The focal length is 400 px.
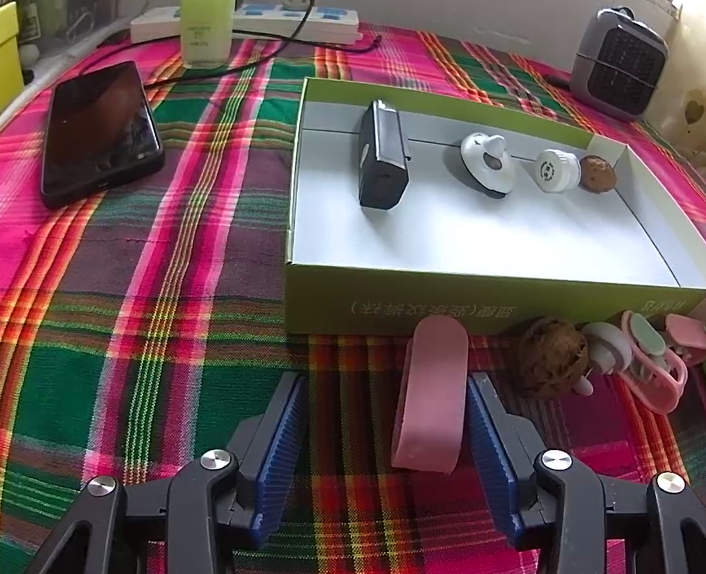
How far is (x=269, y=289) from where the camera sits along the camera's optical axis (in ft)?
0.50

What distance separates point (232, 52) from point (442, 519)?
1.282 feet

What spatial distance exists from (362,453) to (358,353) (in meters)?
0.04

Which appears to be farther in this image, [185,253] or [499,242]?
[499,242]

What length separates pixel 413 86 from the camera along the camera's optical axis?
0.972ft

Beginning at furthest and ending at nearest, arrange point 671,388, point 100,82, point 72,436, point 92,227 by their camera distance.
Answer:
point 100,82, point 92,227, point 671,388, point 72,436

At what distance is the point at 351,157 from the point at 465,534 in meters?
0.19

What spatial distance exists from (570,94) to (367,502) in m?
0.51

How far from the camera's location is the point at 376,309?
0.427 feet

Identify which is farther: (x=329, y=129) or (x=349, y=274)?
(x=329, y=129)

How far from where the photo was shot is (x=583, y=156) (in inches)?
9.69

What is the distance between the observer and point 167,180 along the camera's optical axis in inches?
7.36

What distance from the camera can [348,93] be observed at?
0.21m

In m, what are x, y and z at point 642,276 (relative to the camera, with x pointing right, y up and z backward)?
(0.171, 0.006, -0.193)

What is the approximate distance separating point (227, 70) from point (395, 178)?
0.673ft

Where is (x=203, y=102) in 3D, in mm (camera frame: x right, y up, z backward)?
(-107, 127, -244)

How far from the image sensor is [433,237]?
0.599 ft

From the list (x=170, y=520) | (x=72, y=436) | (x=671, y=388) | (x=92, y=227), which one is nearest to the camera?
(x=170, y=520)

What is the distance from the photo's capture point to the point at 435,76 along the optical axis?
0.34 meters

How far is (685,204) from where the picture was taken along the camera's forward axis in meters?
0.28

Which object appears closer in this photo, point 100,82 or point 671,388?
point 671,388

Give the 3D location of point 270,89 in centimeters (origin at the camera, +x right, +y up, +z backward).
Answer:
(-6.2, 14.3, -26.2)

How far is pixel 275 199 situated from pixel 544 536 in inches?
6.81
